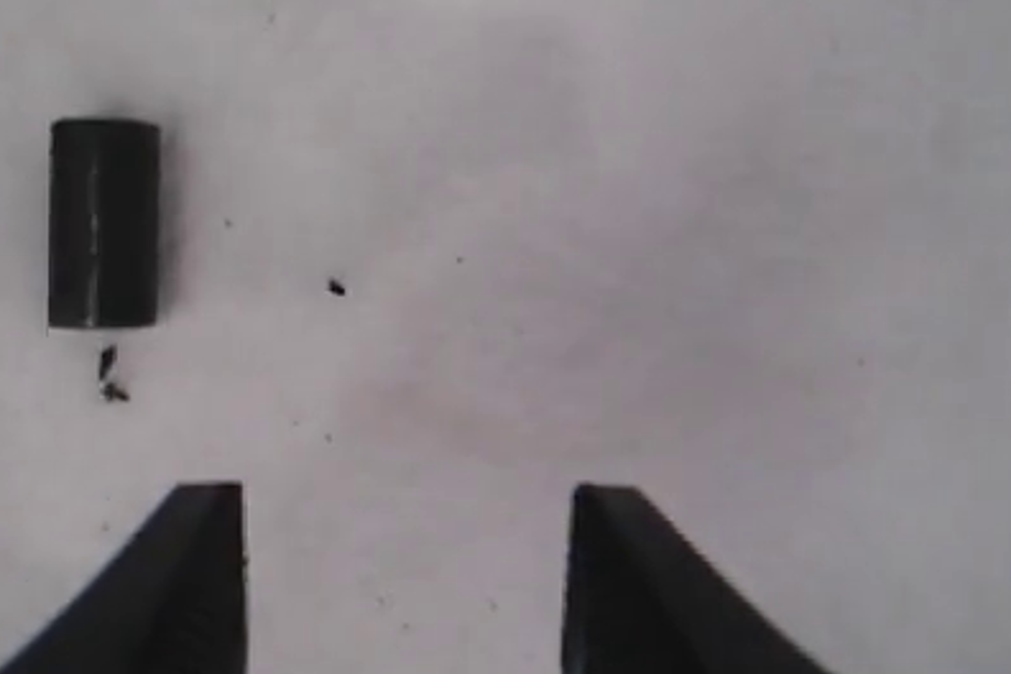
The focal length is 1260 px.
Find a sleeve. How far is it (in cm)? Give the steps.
Pixel: (103, 220)
Edge pixels: (105, 118), (105, 328)
Apparent size = 328 − 118 = 210 px
Physical size ≈ 3.8 cm
Distance from the camera = focal length × physical size / apparent size = 1260 × 3.8 / 210 = 22.8 cm
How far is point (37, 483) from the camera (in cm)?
25.7
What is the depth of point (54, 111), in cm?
27.2
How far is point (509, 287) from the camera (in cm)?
27.6
